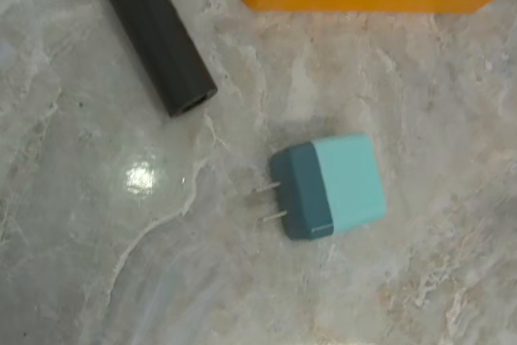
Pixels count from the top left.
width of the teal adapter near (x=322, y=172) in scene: 49 mm.
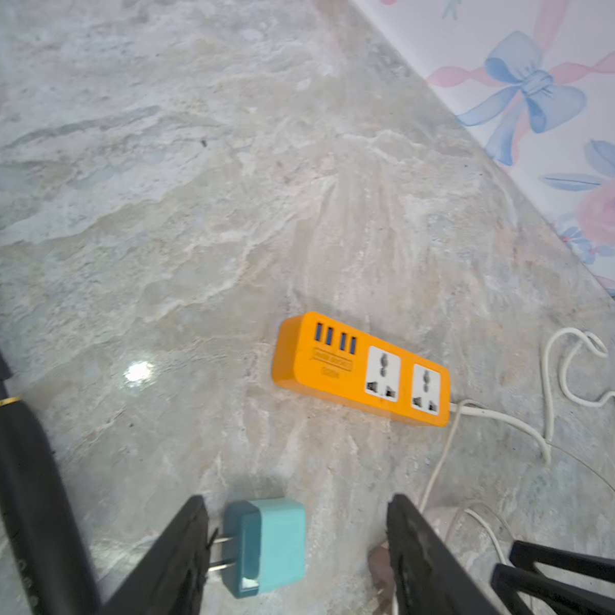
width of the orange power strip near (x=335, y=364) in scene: 52 mm.
